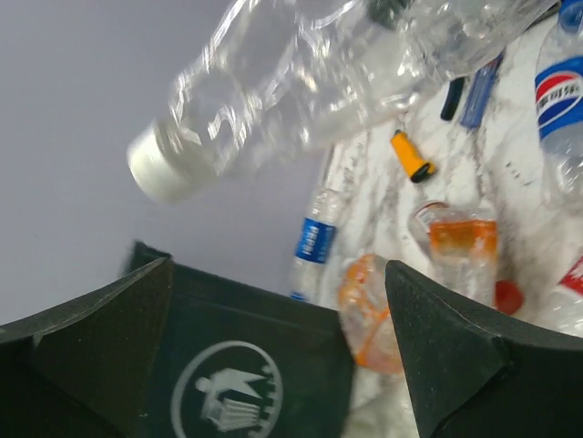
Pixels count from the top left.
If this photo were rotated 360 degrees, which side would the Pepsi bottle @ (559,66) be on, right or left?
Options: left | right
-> right
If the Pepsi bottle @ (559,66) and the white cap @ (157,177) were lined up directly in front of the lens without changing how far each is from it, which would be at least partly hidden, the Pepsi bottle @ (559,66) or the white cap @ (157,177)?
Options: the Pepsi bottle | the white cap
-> the Pepsi bottle
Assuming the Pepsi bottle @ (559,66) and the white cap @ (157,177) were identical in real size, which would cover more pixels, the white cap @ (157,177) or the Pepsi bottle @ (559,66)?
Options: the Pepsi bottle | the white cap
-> the white cap
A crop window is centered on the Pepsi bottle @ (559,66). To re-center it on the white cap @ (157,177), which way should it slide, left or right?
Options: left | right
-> left
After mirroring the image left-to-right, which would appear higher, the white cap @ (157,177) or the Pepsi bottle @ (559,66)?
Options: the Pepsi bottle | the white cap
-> the Pepsi bottle
